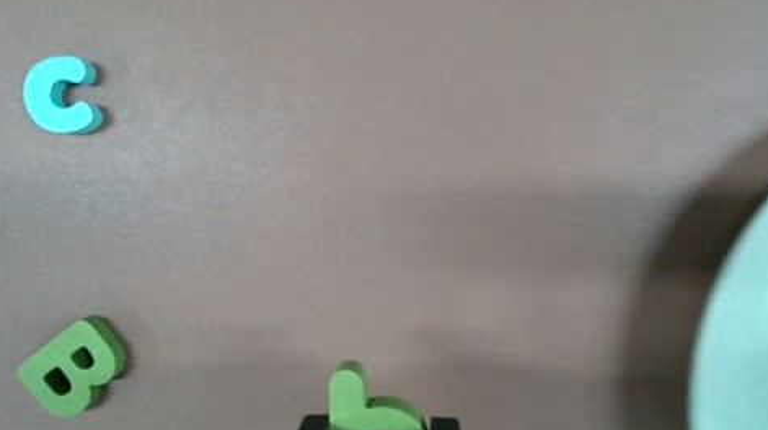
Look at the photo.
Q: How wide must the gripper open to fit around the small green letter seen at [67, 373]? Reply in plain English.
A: I'd estimate 2.3 cm.
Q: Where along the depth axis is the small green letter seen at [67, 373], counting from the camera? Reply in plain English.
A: Somewhere near 21.0 cm.
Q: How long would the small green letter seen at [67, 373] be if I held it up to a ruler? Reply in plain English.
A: It's about 3.3 cm long.
